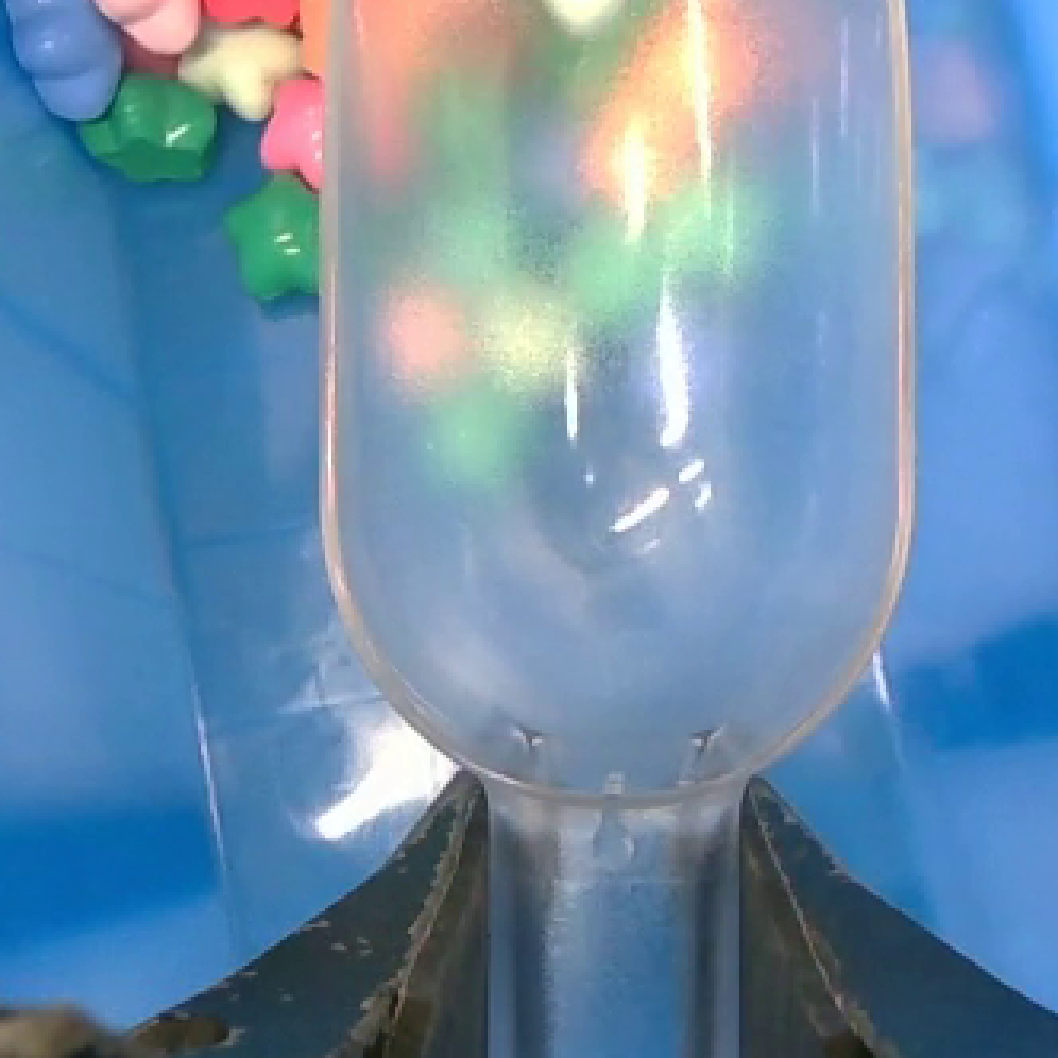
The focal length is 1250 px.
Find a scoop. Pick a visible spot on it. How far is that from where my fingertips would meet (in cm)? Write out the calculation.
Where the fingertips would meet: pixel (616, 804), depth ≈ 14.9 cm
Scoop: pixel (623, 466), depth ≈ 11.8 cm
Ahead = object depth - fingertip depth = 11.8 - 14.9 = -3.1 cm
Right of the fingertips ≈ 0.1 cm
Down from the fingertips ≈ -3.6 cm
Straight-line distance = √(ahead² + right² + down²) = √((-3.1)² + 0.1² + (-3.6)²) = 4.8 cm
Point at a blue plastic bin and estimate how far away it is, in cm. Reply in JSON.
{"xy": [49, 731], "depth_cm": 17.5}
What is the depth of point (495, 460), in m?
0.118
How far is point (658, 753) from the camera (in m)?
0.118
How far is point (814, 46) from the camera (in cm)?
12.3
